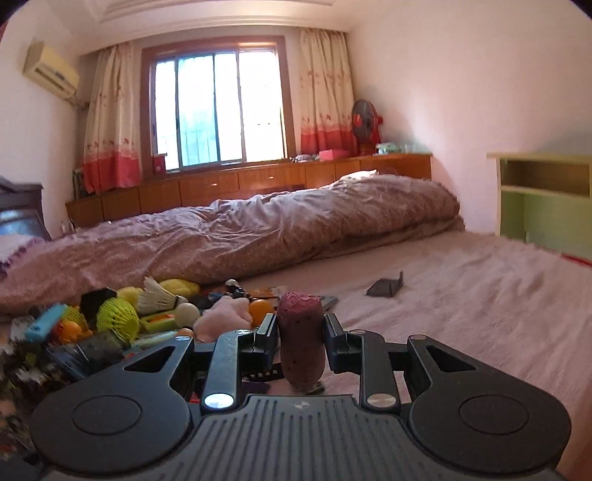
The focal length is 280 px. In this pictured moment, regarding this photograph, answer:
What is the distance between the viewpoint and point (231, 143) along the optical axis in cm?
278.5

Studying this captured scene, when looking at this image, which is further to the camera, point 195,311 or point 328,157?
point 328,157

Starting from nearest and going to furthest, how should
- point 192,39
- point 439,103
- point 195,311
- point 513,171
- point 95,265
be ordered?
point 195,311
point 95,265
point 513,171
point 439,103
point 192,39

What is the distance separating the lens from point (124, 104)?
2055mm

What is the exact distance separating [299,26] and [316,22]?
0.709 ft

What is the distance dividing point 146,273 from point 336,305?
1.245 ft

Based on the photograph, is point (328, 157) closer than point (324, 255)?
No

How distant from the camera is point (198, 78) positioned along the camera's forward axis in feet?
8.081

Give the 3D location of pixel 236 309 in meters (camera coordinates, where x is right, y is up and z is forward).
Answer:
(-0.090, -0.074, 0.367)

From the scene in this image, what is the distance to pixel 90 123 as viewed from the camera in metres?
1.943

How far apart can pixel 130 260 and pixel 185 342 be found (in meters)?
0.565

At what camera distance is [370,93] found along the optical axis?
2551 millimetres

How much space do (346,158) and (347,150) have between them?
482 millimetres

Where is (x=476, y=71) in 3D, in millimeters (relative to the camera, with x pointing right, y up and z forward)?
(1236, 1304, 1325)

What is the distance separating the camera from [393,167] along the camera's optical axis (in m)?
2.131

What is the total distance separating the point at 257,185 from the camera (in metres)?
2.465

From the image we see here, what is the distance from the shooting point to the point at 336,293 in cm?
45.9

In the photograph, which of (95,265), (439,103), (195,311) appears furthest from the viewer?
(439,103)

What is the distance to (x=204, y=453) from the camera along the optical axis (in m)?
0.041

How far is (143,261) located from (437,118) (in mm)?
2266

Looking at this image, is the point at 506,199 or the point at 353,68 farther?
the point at 353,68

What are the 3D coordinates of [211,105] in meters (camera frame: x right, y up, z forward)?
(-0.995, 1.659, 2.597)

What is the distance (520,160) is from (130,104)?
130.33 inches
